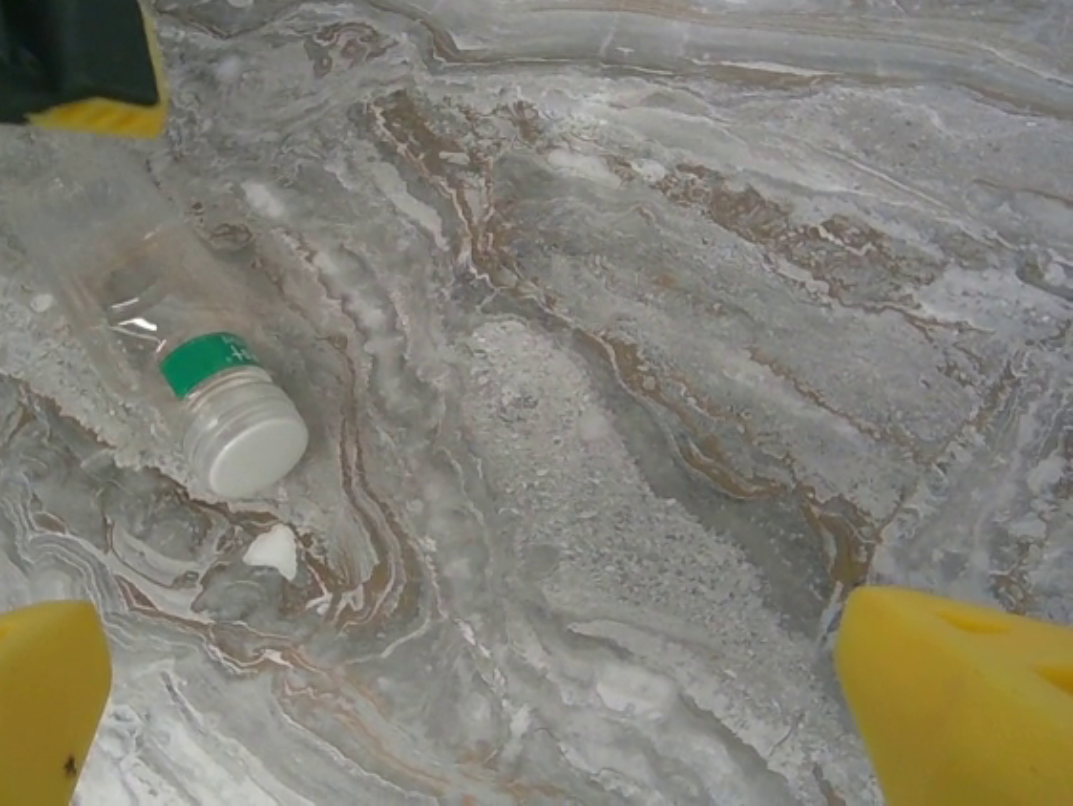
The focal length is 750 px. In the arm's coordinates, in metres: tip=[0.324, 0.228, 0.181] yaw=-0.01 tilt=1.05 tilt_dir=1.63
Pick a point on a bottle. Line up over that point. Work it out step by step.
Bottle: pixel (153, 308)
Spot straight below the gripper: (542, 761)
Gap right in the image ≈ -0.163 m
Gap up in the image ≈ 0.186 m
Image right, in the arm's axes = (cos(yaw), sin(yaw)) = (cos(-0.01), sin(-0.01)) = (1.000, -0.010)
Image up, in the arm's axes = (-sin(yaw), cos(yaw)) = (0.010, 1.000)
Move = gap right × image right + gap up × image up = -0.163 × (1.000, -0.010) + 0.186 × (0.010, 1.000) = (-0.161, 0.188) m
Target = tip + move = (0.324, 0.228) + (-0.161, 0.188) = (0.163, 0.416) m
Distance to move = √((-0.161)² + 0.188²) = 0.248 m
Lined up before the move (within 0.02 m)? 0.248 ≥ 0.02, so no
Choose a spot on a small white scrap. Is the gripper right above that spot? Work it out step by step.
Small white scrap: pixel (273, 549)
Spot straight below the gripper: (542, 761)
Gap right in the image ≈ -0.093 m
Gap up in the image ≈ 0.071 m
Image right, in the arm's axes = (cos(yaw), sin(yaw)) = (cos(-0.01), sin(-0.01)) = (1.000, -0.010)
Image up, in the arm's axes = (-sin(yaw), cos(yaw)) = (0.010, 1.000)
Move = gap right × image right + gap up × image up = -0.093 × (1.000, -0.010) + 0.071 × (0.010, 1.000) = (-0.092, 0.072) m
Target = tip + move = (0.324, 0.228) + (-0.092, 0.072) = (0.232, 0.300) m
Distance to move = √((-0.092)² + 0.072²) = 0.117 m
Lined up (within 0.02 m)? 0.117 ≥ 0.02, so no
